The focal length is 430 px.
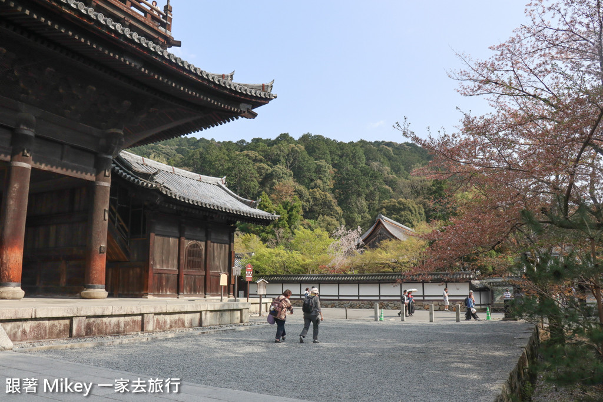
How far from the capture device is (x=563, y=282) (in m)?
5.70

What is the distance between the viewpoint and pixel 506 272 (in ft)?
29.6

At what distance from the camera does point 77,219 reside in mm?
13641

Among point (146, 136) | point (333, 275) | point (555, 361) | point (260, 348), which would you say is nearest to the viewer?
point (555, 361)

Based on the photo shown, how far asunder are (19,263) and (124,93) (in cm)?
462

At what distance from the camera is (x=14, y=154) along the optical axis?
31.0ft

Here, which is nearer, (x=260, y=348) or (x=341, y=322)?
(x=260, y=348)

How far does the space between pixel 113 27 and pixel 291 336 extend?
334 inches

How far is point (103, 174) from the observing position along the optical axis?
450 inches

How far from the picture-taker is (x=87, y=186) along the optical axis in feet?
43.8

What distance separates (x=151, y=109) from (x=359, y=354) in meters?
7.97

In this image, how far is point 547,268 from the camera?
5133 mm

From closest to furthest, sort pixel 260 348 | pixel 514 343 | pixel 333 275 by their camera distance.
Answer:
1. pixel 260 348
2. pixel 514 343
3. pixel 333 275

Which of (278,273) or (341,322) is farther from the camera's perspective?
(278,273)

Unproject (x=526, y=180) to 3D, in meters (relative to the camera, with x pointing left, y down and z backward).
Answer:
(-4.61, -0.42, -8.89)

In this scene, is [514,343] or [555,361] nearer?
[555,361]

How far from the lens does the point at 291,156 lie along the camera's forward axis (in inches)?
2810

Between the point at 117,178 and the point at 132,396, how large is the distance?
40.6ft

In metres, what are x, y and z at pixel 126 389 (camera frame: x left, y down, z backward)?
(1.86, 2.00, -4.61)

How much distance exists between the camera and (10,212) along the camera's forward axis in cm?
930

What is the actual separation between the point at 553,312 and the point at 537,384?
19.8 feet

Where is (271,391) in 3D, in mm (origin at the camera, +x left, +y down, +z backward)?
(369, 2318, -5270)

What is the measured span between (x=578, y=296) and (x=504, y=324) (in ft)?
43.3
